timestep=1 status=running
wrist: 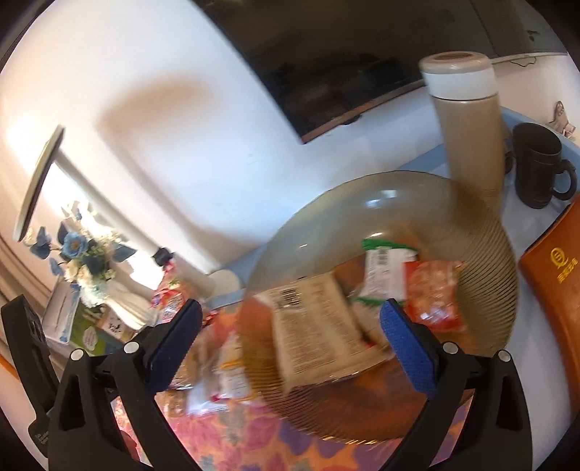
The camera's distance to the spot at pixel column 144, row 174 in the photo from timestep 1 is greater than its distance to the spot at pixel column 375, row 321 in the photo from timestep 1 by 12 centimeters.
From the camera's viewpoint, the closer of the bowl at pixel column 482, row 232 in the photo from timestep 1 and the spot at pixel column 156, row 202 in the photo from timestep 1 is the bowl at pixel column 482, row 232 in the photo from timestep 1.
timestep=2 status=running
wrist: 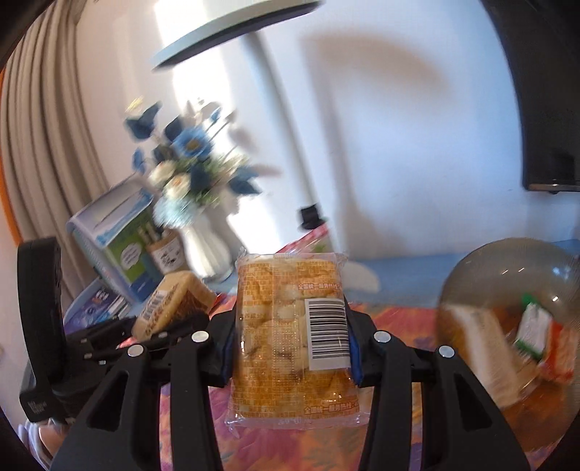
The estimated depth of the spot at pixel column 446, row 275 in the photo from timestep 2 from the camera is 29 centimeters.
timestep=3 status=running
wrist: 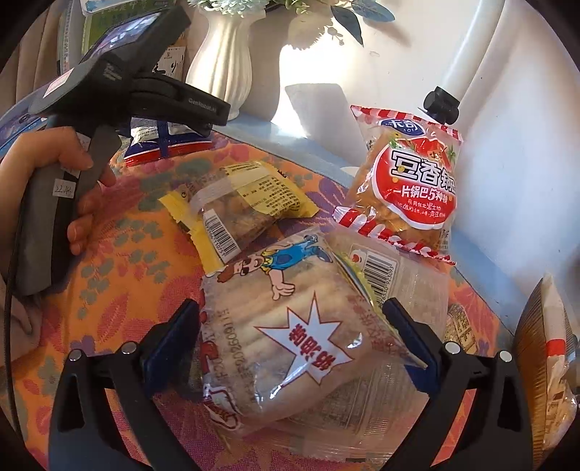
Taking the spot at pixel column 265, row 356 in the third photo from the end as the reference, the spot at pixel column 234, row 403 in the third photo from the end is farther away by 3 centimeters.
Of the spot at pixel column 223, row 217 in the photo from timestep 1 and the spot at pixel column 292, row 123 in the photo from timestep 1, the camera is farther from the spot at pixel column 223, row 217 in the photo from timestep 1.
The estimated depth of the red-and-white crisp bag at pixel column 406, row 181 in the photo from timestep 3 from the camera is 13 centimeters.
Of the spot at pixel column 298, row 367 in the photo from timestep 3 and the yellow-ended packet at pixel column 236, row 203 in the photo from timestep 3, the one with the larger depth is the yellow-ended packet at pixel column 236, row 203 in the photo from timestep 3.
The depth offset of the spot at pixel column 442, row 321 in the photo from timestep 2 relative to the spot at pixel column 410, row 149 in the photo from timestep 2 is -11 centimeters.
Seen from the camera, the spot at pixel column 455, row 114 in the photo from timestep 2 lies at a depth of 21 centimeters.
